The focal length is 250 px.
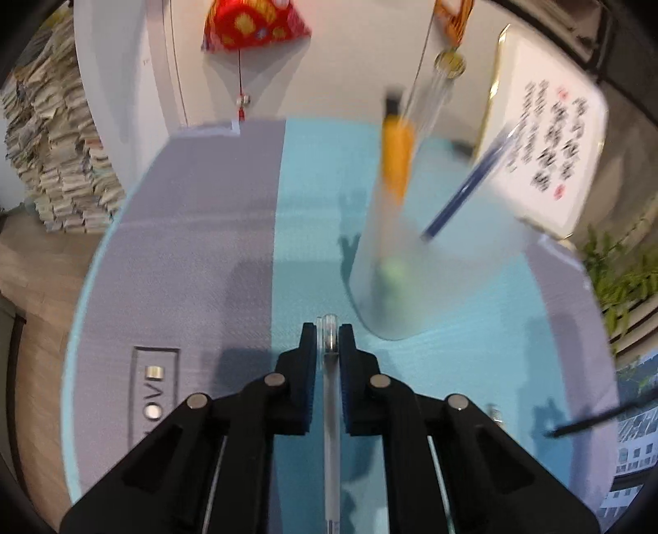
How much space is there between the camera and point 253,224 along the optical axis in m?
0.19

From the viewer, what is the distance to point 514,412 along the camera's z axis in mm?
126

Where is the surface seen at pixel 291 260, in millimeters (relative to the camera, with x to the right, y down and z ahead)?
(-28, -6, 180)

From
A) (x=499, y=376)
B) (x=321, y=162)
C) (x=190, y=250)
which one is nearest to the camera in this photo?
(x=499, y=376)

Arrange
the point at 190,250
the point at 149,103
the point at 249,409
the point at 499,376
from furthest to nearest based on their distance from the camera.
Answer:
the point at 149,103
the point at 190,250
the point at 499,376
the point at 249,409

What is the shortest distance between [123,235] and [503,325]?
341 millimetres

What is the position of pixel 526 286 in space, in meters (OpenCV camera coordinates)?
(0.189, 0.018, 0.190)

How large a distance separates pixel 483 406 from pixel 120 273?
0.29 meters

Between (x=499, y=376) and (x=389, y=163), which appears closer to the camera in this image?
(x=389, y=163)

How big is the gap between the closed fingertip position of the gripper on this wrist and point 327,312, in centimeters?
3.1

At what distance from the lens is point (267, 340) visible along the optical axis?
0.483 ft

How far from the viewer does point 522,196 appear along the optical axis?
0.23m

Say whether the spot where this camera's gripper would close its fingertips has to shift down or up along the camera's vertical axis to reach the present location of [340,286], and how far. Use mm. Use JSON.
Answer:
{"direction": "up", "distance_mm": 22}

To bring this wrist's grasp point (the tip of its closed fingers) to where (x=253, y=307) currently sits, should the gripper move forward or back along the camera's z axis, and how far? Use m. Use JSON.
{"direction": "forward", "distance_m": 0.027}

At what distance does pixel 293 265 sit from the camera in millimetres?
178

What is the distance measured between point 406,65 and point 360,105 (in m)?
0.14

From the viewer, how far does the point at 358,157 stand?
0.26 metres

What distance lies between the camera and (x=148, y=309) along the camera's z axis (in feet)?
0.47

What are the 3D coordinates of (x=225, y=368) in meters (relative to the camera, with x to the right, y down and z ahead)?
(-0.063, 0.060, 0.133)

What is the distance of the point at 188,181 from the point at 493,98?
0.34 metres

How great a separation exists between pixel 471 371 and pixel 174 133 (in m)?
0.44

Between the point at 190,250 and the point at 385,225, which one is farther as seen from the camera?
the point at 190,250

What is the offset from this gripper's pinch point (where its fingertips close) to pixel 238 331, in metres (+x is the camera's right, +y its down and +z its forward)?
(-0.058, 0.005, 0.017)

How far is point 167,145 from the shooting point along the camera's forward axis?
0.26 metres

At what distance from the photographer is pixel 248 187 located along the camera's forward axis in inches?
8.59

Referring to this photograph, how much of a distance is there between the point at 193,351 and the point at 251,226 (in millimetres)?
106

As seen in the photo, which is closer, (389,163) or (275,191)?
(389,163)
